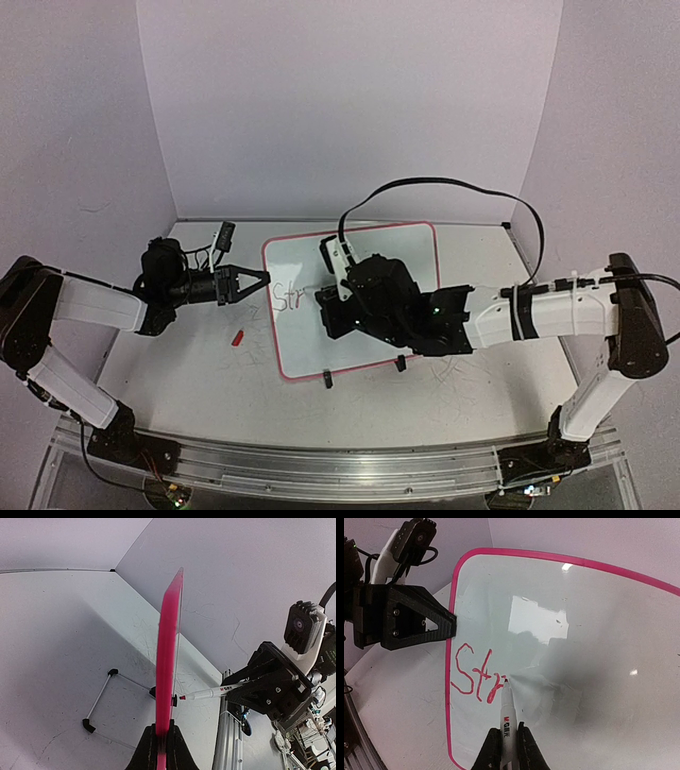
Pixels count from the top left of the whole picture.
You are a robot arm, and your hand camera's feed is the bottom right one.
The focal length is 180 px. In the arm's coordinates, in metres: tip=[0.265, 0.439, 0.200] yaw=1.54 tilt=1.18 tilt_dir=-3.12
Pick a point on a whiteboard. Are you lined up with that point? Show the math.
Whiteboard: at (585, 644)
Going straight down, the gripper lands at: (525, 759)
Error right in the image ≈ 0.056 m
Error up in the image ≈ 0.060 m
Image right, in the arm's axes = (cos(yaw), sin(yaw)) = (cos(1.54), sin(1.54)) = (0.031, 1.000)
Image up, in the arm's axes = (-sin(yaw), cos(yaw)) = (-1.000, 0.031)
Move = error right * image right + error up * image up = 0.056 * (0.031, 1.000) + 0.060 * (-1.000, 0.031) = (-0.058, 0.058) m
Goal = tip + move = (0.265, 0.439) + (-0.058, 0.058) = (0.207, 0.497) m
Length of the move = sqrt((-0.058)^2 + 0.058^2) = 0.082 m
Lined up (within 0.02 m)? 0.082 >= 0.02, so no
